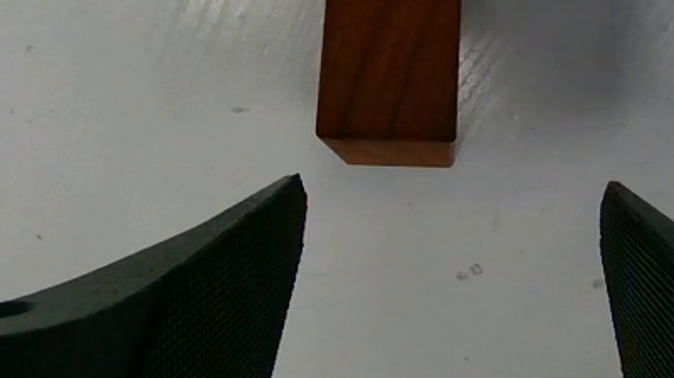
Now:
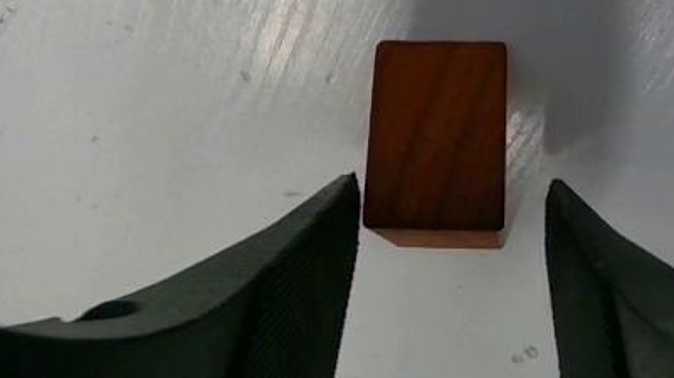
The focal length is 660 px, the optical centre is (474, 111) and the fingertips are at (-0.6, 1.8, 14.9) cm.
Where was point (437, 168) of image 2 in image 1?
[391, 80]
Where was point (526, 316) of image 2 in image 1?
[472, 233]
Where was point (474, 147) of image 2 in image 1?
[429, 60]
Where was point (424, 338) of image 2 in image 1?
[373, 255]
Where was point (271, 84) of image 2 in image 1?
out of view
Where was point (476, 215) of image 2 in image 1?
[429, 127]
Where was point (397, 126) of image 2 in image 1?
[351, 38]
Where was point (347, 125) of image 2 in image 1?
[298, 38]
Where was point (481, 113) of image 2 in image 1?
[436, 27]
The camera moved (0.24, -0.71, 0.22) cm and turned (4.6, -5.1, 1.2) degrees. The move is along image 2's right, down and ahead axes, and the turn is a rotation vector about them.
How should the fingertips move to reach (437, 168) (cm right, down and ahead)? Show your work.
In image 1: (391, 80)
Lens distortion: small
Corrected for the turn = (391, 80) rotated by (-4.6, 5.1, -1.2) degrees = (450, 134)
Parallax in y = 134 − 168 = -34 px
Pixels from centre = 134 − 111 = 23 px
Depth = (focal length × move down − pixels from centre × move ahead) / parallax = (660 × (-0.71) − 23 × 0.22) / (-34) = (-468.6 − 5.06) / (-34) = -473.66 / (-34) = 13.9 cm
Right of the camera = (x − centre x) × depth / focal length = (437 − 474) × 13.9 / 660 = -0.8 cm
Down from the camera = (y − centre y) × depth / focal length = (168 − 111) × 13.9 / 660 = 1.2 cm
Offset = (right, down, depth) − fingertips = (-0.8, 1.2, 13.9) − (-0.6, 1.8, 14.9) = (-0.2, -0.6, -1.0) cm
Between the fingers? maybe
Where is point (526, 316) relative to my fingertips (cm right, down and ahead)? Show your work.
In image 1: (472, 233)
Lens distortion: small
Corrected for the turn = (472, 233) rotated by (-4.6, 5.1, -1.2) degrees = (535, 289)
Parallax in y = 289 − 316 = -27 px
Pixels from centre = 289 − 111 = 178 px
Depth = (focal length × move down − pixels from centre × move ahead) / parallax = (660 × (-0.71) − 178 × 0.22) / (-27) = (-468.6 − 39.16) / (-27) = -507.76 / (-27) = 18.8 cm
Right of the camera = (x − centre x) × depth / focal length = (526 − 474) × 18.8 / 660 = 1.5 cm
Down from the camera = (y − centre y) × depth / focal length = (316 − 111) × 18.8 / 660 = 5.8 cm
Offset = (right, down, depth) − fingertips = (1.5, 5.8, 18.8) − (-0.6, 1.8, 14.9) = (2.1, 4.0, 3.9) cm
Between the fingers? no
